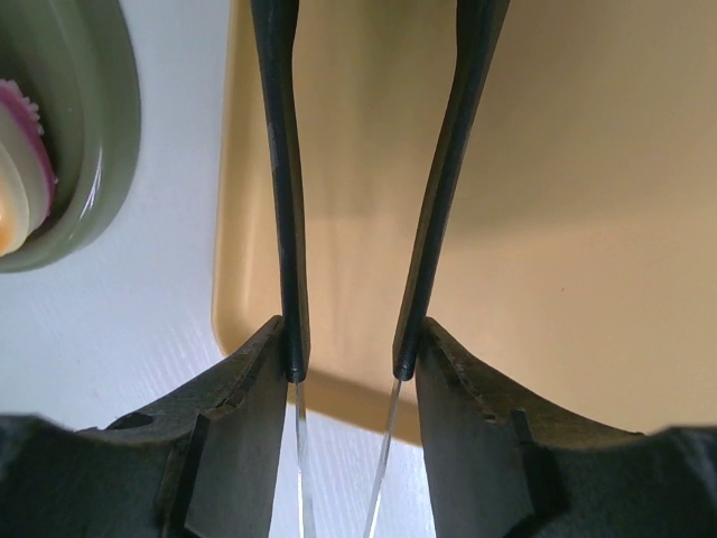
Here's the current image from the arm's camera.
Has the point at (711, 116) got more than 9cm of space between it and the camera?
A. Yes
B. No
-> A
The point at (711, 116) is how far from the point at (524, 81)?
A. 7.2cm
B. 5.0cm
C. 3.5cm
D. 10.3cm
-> B
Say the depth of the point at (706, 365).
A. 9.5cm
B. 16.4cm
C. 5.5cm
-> B
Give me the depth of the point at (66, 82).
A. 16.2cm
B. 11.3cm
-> A
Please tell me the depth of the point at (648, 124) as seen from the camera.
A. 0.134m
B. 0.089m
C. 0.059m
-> A
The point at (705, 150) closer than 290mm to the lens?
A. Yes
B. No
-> A
